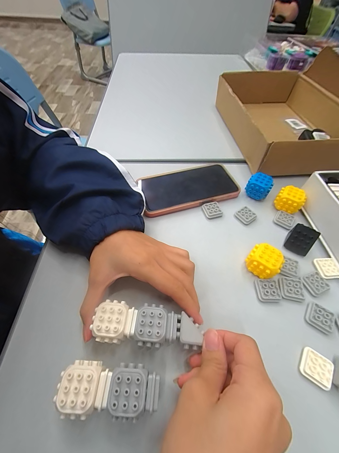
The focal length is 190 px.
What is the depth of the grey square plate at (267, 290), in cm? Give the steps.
Edges: (255, 290), (280, 290)
Real size across the view ≈ 3.0 cm
Apparent size = 280 - 255 = 25 px
Distance = focal length · real size / apparent size = 190 · 3.0 / 25 = 22.8 cm
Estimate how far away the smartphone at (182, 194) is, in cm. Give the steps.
Edges: (144, 210), (240, 188)
Real size across the view ≈ 17.0 cm
Apparent size = √((240 - 144)² + (210 - 188)²) = 98 px
Distance = focal length · real size / apparent size = 190 · 17.0 / 98 = 33.0 cm
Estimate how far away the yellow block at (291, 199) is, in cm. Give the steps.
Edges: (273, 200), (306, 200)
Real size across the view ≈ 5.1 cm
Apparent size = 306 - 273 = 33 px
Distance = focal length · real size / apparent size = 190 · 5.1 / 33 = 29.4 cm
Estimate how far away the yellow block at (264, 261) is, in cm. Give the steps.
Edges: (249, 253), (280, 271)
Real size across the view ≈ 4.6 cm
Apparent size = √((280 - 249)² + (271 - 253)²) = 36 px
Distance = focal length · real size / apparent size = 190 · 4.6 / 36 = 24.3 cm
